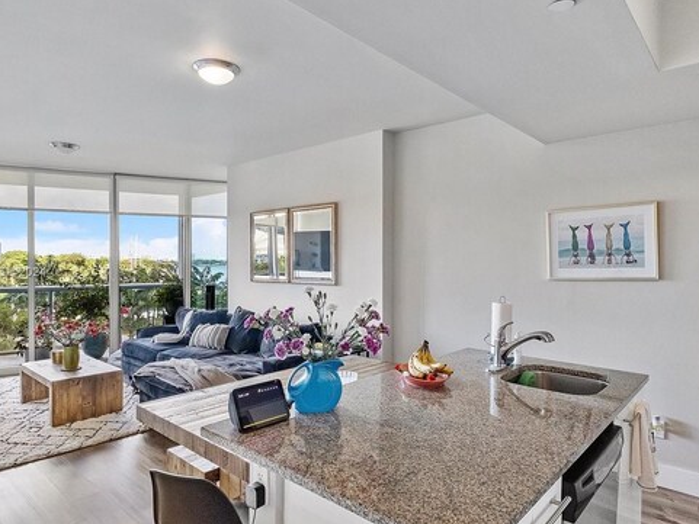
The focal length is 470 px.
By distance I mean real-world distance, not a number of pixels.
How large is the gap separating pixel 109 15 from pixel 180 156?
3.17 meters

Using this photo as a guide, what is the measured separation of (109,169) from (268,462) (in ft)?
19.2

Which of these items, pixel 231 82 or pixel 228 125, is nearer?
pixel 231 82

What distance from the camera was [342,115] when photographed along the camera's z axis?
3.82m

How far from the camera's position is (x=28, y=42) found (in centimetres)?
247

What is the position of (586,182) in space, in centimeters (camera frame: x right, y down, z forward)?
(159, -53, 328)

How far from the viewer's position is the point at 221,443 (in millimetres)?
1291

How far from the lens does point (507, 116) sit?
2769 millimetres

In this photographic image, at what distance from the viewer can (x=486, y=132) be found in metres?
3.75

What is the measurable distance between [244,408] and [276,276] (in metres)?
3.80

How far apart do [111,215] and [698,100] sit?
617 centimetres

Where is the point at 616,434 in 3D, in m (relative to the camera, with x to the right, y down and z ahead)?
(0.91, 0.59, 1.65)

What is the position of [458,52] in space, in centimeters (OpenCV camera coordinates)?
(43, -84, 195)

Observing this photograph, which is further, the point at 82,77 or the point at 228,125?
the point at 228,125

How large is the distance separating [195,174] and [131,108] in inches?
115

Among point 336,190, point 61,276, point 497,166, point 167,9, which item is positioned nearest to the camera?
point 167,9

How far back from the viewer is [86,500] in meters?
2.63

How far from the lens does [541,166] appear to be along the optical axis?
346cm

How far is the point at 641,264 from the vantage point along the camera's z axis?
10.00 feet

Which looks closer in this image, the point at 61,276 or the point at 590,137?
the point at 590,137

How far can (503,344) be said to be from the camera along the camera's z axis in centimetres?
223

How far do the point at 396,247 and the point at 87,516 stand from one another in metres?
3.02

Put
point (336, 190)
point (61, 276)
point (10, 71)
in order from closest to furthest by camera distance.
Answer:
1. point (10, 71)
2. point (336, 190)
3. point (61, 276)
